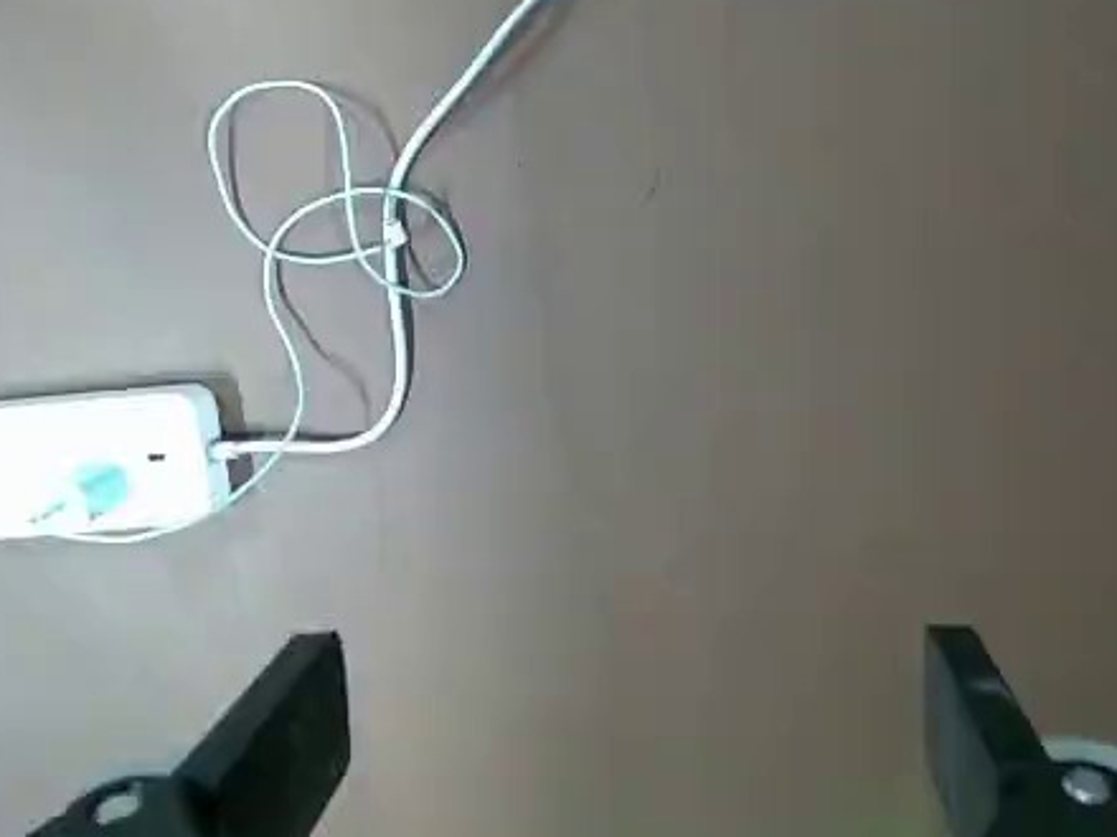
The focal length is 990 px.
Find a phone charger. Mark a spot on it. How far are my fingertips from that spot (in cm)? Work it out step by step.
Where the fingertips would meet: pixel (645, 637), depth ≈ 15.6 cm
Phone charger: pixel (105, 460), depth ≈ 62.9 cm
Forward = object depth − fingertip depth = 62.9 − 15.6 = 47.3 cm
Right of the fingertips ≈ -37.4 cm
Down from the fingertips ≈ 5.3 cm
Total distance = √(forward² + right² + down²) = √(47.3² + (-37.4)² + 5.3²) = 60.5 cm
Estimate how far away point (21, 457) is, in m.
0.631
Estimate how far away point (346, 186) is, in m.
0.629
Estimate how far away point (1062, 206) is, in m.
0.620
